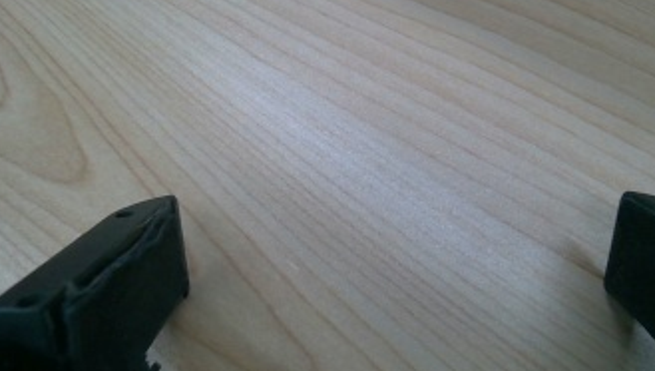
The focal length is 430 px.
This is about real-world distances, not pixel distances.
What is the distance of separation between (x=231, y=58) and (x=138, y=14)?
0.039 meters

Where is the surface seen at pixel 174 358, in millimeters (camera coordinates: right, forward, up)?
(-35, 104, -40)

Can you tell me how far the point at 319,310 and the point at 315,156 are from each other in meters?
0.041

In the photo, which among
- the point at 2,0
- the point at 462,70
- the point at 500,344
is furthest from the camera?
the point at 2,0

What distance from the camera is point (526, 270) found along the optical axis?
104mm

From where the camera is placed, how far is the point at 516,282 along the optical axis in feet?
0.340

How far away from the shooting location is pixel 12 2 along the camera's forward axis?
153 millimetres

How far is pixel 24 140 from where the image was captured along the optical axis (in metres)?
0.130

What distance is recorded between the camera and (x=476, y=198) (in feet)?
0.368

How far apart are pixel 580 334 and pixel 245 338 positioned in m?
0.079

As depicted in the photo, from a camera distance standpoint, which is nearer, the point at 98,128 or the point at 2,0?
the point at 98,128

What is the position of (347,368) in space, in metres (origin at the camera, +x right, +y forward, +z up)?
(0.005, 0.100, -0.042)

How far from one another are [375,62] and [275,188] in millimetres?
50

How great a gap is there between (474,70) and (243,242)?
84 millimetres

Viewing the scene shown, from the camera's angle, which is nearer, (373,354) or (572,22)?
(373,354)

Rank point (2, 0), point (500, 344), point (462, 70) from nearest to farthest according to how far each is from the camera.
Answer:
1. point (500, 344)
2. point (462, 70)
3. point (2, 0)

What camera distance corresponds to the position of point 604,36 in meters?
0.129

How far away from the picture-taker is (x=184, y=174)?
121 millimetres

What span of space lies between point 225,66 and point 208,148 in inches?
1.12

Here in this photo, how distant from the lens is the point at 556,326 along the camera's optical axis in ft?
0.325

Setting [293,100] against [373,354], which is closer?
[373,354]

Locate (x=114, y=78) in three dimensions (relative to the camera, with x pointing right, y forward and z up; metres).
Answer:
(-0.065, 0.136, 0.033)

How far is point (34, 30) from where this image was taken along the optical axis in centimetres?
14.7
